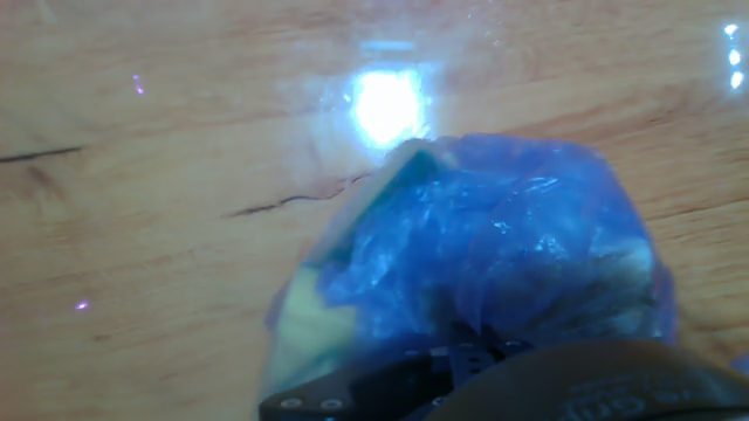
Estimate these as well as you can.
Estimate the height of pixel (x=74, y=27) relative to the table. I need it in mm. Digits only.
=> 0
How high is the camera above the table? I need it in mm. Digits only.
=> 345
